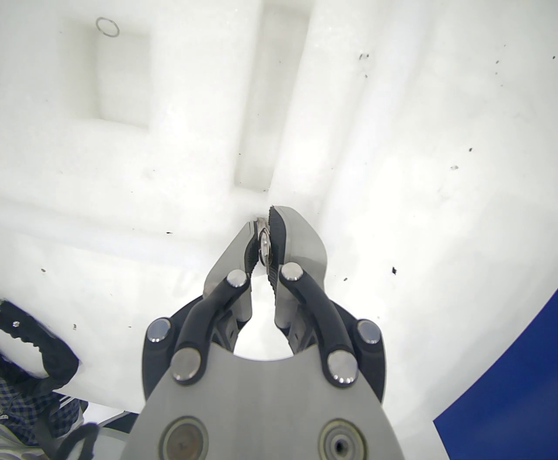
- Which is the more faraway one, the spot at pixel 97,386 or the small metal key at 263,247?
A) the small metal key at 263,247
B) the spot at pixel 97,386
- B
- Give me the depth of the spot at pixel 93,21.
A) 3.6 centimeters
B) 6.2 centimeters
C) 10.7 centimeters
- C
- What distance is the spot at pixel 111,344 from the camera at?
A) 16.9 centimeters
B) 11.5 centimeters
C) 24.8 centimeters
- C
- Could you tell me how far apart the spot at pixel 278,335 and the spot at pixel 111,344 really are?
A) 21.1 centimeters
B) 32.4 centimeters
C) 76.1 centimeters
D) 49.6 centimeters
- A
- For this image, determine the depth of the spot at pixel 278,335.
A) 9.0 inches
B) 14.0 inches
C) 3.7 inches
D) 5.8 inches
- A
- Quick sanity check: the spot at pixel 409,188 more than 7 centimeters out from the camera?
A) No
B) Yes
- B
